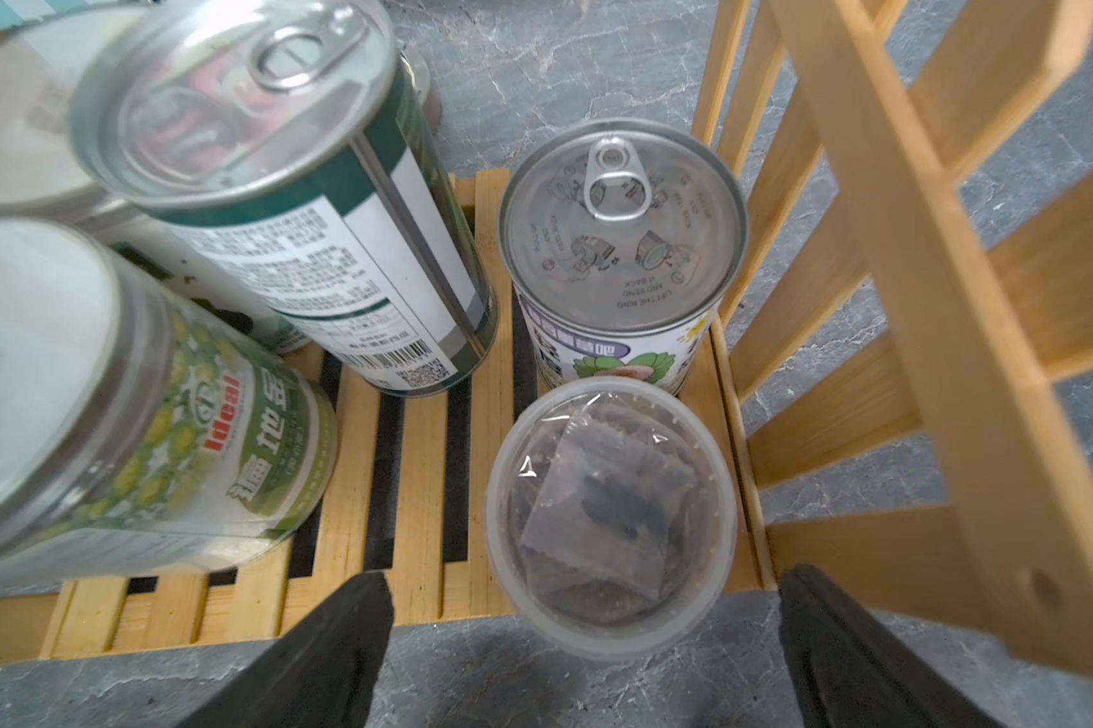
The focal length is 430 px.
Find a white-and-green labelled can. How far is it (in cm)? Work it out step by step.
Position in the image: (250, 120)
Edges: (237, 279), (399, 61)
Size in the image = √((399 - 237)² + (279 - 61)²) = 272 px
Physical size ≈ 6.9 cm
Depth = focal length × physical size / size in the image = 430 × 6.9 / 272 = 10.9 cm
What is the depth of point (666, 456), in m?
0.13
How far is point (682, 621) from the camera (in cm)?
10.5
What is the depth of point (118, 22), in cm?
15.1
